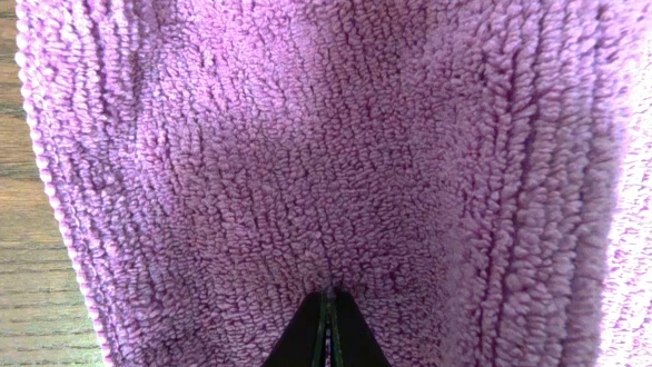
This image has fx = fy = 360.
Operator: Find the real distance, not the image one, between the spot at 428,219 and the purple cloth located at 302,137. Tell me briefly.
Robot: Straight line: 1.5 in.
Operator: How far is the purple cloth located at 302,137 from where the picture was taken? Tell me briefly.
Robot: Somewhere near 3.5 in.
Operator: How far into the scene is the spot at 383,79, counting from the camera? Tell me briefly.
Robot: It's roughly 3.5 in from the lens.
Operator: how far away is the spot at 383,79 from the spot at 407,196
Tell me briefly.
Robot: About 1.2 in, straight-line.
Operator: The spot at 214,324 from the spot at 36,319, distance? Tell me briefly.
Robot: Best guess: 1.8 in.
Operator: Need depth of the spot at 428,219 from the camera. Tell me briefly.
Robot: It's about 3.7 in away.
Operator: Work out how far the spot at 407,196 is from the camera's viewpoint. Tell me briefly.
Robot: Close to 3.6 in.
